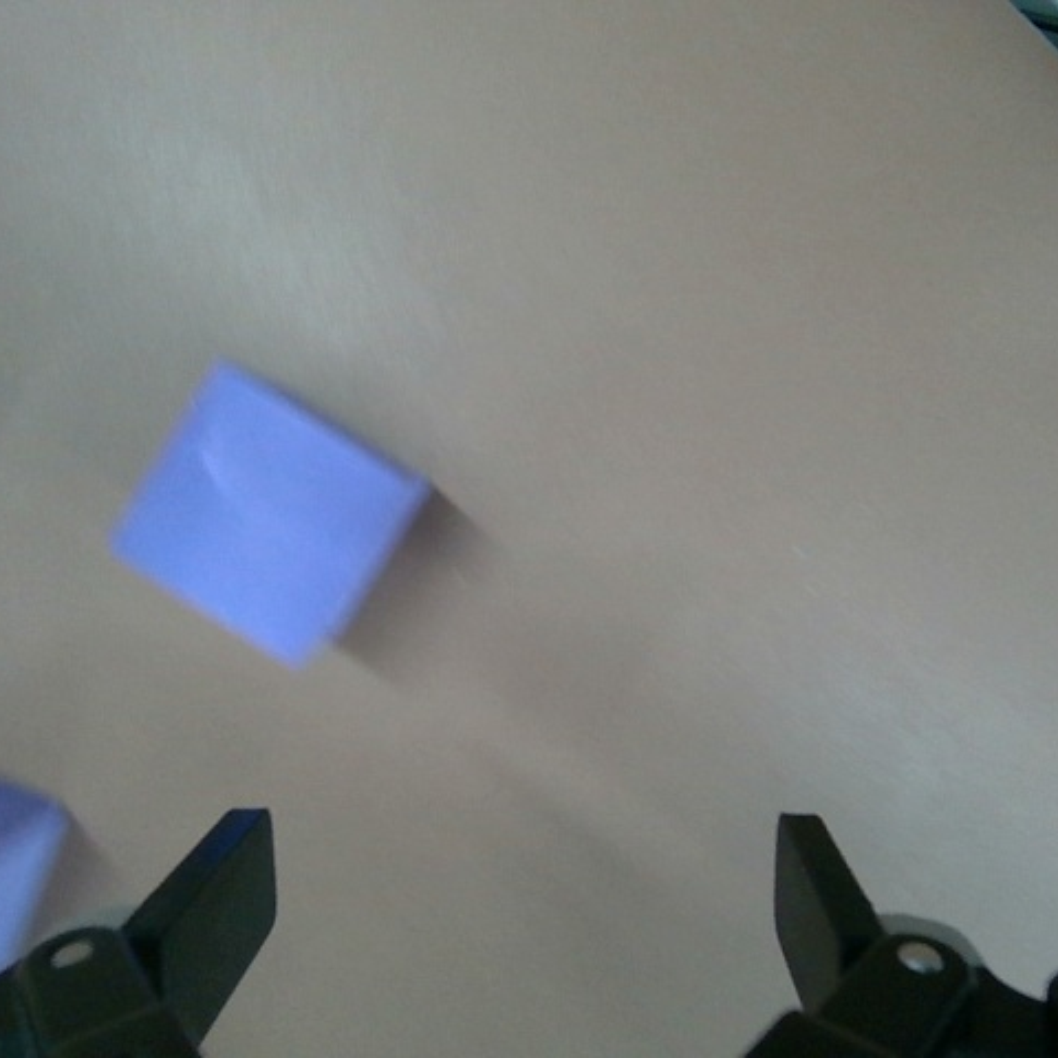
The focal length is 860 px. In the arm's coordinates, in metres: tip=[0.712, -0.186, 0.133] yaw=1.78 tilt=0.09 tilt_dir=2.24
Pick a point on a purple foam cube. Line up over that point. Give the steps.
Purple foam cube: pixel (265, 516)
Going straight down, the gripper lands at: (518, 698)
Error right in the picture: about -0.067 m
Error up in the picture: about 0.066 m
Picture right, in the arm's axes = (cos(yaw), sin(yaw)) = (cos(1.78), sin(1.78)) = (-0.208, 0.978)
Picture up, in the arm's axes = (-sin(yaw), cos(yaw)) = (-0.978, -0.208)
Move = error right * picture right + error up * picture up = -0.067 * (-0.208, 0.978) + 0.066 * (-0.978, -0.208) = (-0.051, -0.079) m
New position = tip + move = (0.712, -0.186) + (-0.051, -0.079) = (0.661, -0.265) m
Length of the move = sqrt((-0.051)^2 + (-0.079)^2) = 0.094 m
Lined up before the move (within 0.02 m)? 0.094 >= 0.02, so no
